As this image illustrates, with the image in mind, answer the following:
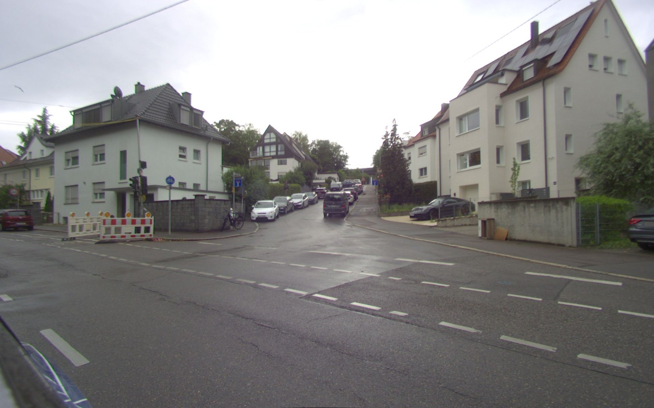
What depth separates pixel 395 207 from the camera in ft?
93.7

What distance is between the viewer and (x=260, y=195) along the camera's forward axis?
2996 cm

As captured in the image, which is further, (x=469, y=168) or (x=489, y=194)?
(x=469, y=168)

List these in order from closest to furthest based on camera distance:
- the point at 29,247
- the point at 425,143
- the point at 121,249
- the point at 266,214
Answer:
the point at 121,249 → the point at 29,247 → the point at 266,214 → the point at 425,143

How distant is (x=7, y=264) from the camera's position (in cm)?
917

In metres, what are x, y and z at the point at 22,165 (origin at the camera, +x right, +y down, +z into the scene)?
(-39.67, -4.87, 45.10)

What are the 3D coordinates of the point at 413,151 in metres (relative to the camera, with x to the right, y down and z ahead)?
(13.25, -7.22, 49.46)

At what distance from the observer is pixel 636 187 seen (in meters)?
12.1

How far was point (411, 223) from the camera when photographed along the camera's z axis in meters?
20.7

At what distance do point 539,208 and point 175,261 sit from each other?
11.9 metres

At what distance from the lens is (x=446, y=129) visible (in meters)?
32.4

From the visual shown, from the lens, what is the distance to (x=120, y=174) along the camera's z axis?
1015 inches

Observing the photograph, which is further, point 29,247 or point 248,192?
point 248,192

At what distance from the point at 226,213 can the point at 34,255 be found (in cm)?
922

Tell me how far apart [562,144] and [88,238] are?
92.1 ft

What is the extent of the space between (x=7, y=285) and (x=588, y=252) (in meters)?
13.7

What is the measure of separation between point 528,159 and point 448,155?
283 inches

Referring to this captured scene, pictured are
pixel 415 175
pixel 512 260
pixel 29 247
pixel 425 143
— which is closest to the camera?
pixel 512 260

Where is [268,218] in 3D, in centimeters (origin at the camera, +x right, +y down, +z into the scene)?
(-384, 109, 2464)

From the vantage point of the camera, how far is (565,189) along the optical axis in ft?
71.4

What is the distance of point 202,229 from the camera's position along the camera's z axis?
1781cm

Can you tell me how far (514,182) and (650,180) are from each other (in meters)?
10.9
